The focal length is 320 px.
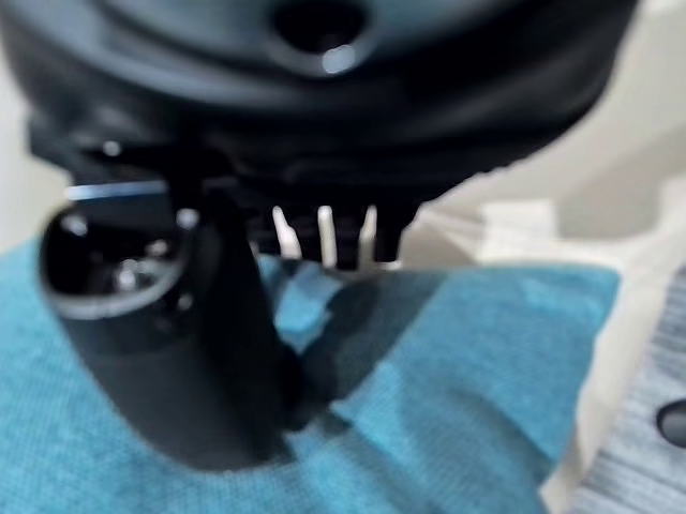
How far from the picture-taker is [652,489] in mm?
481

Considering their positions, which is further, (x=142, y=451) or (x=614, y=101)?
(x=614, y=101)

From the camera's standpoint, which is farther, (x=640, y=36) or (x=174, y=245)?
(x=640, y=36)

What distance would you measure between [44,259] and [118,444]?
0.055 metres

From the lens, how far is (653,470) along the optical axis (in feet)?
1.570

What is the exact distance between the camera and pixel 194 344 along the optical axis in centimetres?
6.8

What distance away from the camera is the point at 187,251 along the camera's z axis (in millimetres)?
66

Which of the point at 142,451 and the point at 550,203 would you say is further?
the point at 550,203

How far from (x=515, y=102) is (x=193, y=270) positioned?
0.214ft

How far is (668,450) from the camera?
0.468 m

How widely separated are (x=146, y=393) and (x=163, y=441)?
0.017 meters

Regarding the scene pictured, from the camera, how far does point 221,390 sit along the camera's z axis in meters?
0.076

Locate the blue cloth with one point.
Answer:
(461, 352)

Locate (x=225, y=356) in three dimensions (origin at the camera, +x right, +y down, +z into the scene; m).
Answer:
(-0.027, 0.021, 0.075)

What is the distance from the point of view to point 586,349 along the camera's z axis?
114 mm

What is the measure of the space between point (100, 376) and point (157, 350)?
0.048 ft

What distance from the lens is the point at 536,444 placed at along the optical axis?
0.318ft

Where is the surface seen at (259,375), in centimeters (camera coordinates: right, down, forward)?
(-2.2, 2.9, 8.6)
